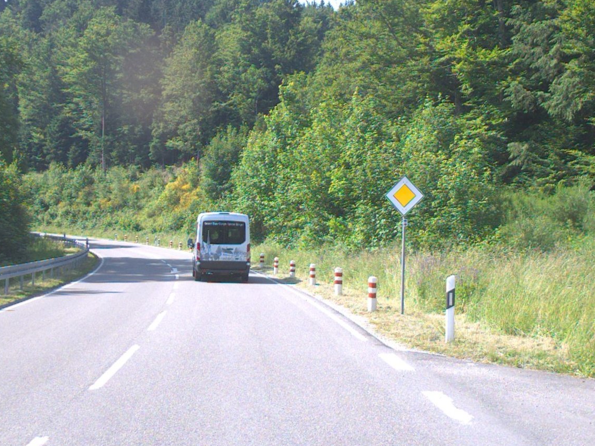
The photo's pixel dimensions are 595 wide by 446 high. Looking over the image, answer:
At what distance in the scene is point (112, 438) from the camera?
6.62 m

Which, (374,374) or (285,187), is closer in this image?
(374,374)

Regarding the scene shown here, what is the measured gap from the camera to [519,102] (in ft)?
133

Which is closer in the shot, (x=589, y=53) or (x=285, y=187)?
(x=589, y=53)

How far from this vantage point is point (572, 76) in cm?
3799

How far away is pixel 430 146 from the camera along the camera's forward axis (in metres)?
36.1

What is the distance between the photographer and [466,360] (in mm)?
11193

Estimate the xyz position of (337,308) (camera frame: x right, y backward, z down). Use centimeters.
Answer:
(90, -1892, 183)

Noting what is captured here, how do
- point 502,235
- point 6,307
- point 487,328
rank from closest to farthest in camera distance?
1. point 487,328
2. point 6,307
3. point 502,235

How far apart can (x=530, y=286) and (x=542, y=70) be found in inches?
1110

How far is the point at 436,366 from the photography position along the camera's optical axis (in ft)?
34.5

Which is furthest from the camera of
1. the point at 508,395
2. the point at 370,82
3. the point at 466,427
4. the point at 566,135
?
the point at 370,82

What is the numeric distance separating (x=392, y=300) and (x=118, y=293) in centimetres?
796

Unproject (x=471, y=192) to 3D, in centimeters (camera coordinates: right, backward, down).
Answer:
(597, -2903, -98)

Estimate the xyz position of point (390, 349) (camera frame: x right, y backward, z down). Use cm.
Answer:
(132, -1193, 171)

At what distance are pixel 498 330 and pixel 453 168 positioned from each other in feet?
67.0

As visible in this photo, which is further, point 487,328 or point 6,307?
point 6,307

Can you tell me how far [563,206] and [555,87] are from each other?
38.6 feet

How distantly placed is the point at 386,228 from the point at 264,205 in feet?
99.1

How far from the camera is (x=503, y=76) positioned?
144 ft

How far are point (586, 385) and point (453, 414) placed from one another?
121 inches

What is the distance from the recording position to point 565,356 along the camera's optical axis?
11.7 m

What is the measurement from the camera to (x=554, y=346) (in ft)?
41.6
